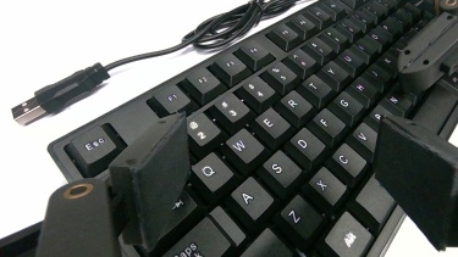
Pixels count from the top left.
[request] Width across the USB plug located at <56, 95>, please. [cm]
[reply] Best guess: 1.2 centimetres.
[request] Give the depth of the keyboard relative to the camera. [cm]
[reply] 14.0 centimetres from the camera.
[request] What is the distance between the camera and the USB plug located at <56, 95> in cm?
[reply] It's 13.2 centimetres away.
[request] Distance of the USB plug located at <56, 95> relative to the keyboard located at <285, 100> in cm?
[reply] Around 11.6 centimetres, point to point.
